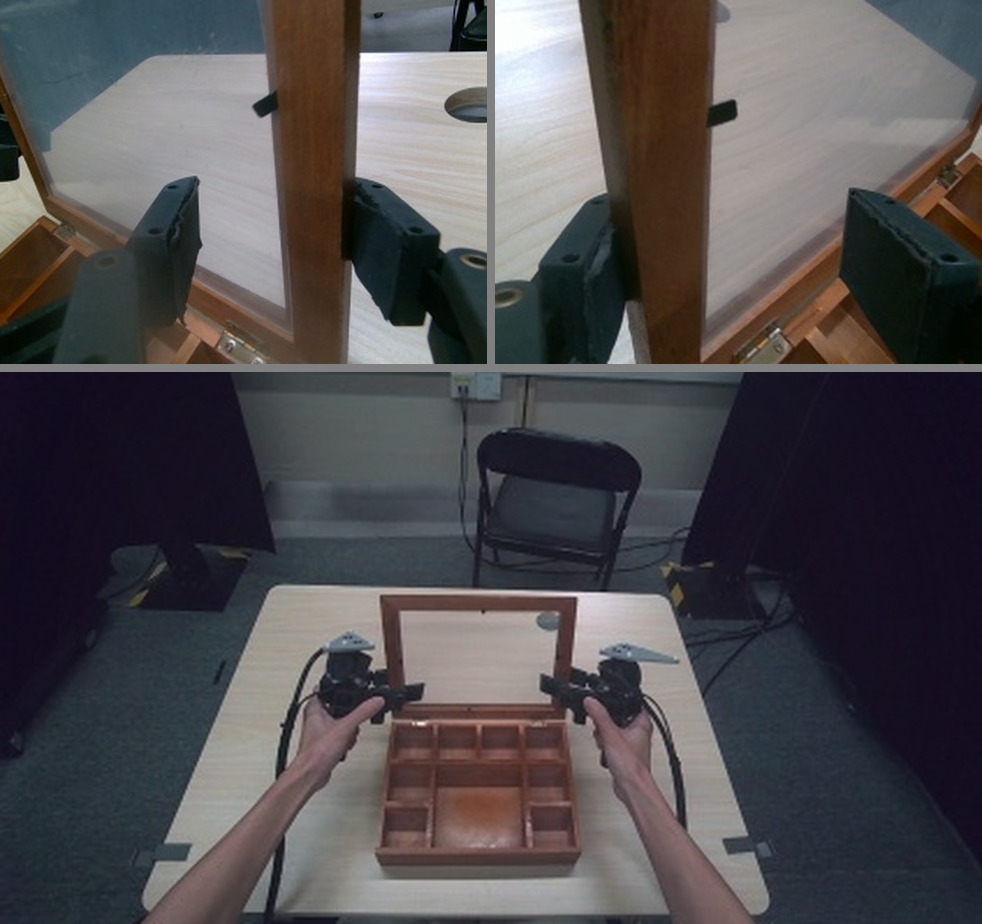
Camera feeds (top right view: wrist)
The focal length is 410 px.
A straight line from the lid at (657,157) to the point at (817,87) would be 5.6 centimetres long.
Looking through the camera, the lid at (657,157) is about 6.9 centimetres away.
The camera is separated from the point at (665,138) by 6.8 centimetres.
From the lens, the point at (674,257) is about 8.4 centimetres away.
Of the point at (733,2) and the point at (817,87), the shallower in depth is the point at (733,2).
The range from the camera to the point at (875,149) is 18.0 centimetres.
